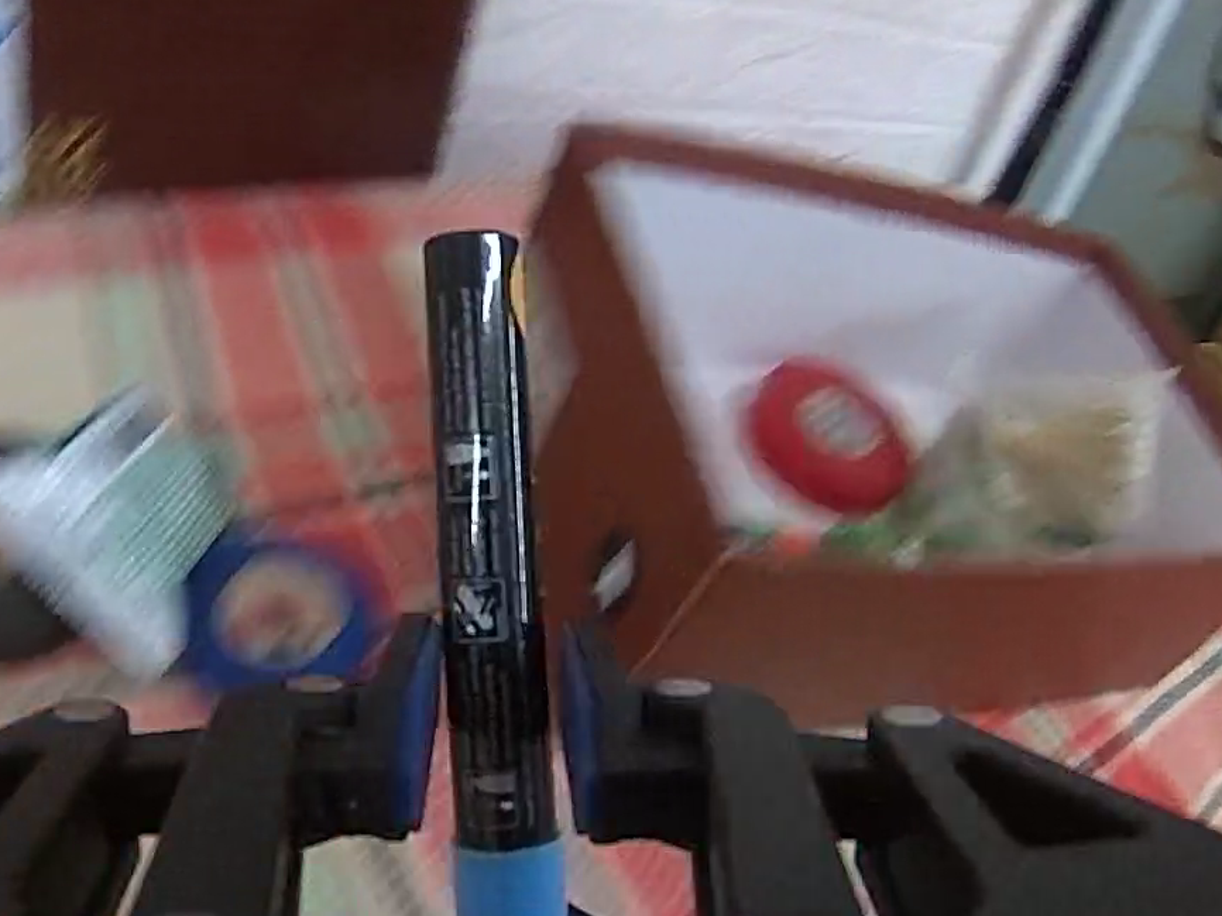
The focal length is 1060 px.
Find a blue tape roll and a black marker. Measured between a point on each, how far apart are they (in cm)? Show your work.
Blue tape roll: at (288, 603), depth ~ 29.9 cm
Black marker: at (481, 476), depth ~ 14.4 cm
Gap across the image ~ 7.7 cm
Depth gap = 29.9 - 14.4 = 15.5 cm
Straight-line distance = sqrt(gap across the image**2 + depth gap**2) = sqrt(7.7**2 + 15.5**2) = 17.3 cm
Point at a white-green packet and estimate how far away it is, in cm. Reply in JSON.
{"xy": [105, 532], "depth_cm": 26.5}
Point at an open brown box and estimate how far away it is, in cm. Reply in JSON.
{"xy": [881, 405], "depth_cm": 43.4}
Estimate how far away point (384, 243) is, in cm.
44.9
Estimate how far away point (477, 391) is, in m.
0.145
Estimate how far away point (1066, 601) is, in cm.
28.0
